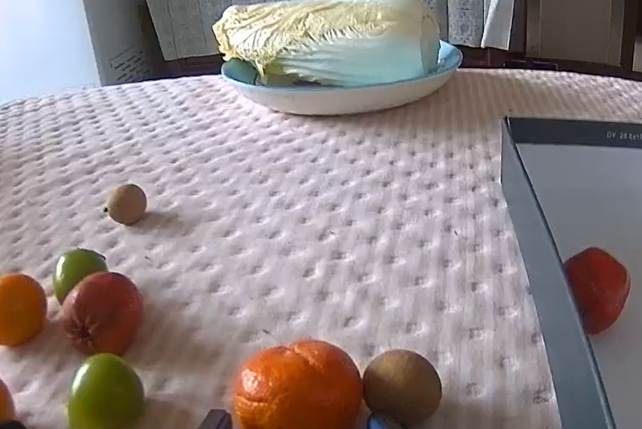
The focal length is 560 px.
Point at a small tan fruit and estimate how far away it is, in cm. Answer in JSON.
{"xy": [403, 386], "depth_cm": 16.9}
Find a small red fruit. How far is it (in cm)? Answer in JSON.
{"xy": [597, 280], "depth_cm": 18.4}
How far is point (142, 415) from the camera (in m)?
0.196
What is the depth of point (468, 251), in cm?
25.5
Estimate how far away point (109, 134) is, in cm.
44.6
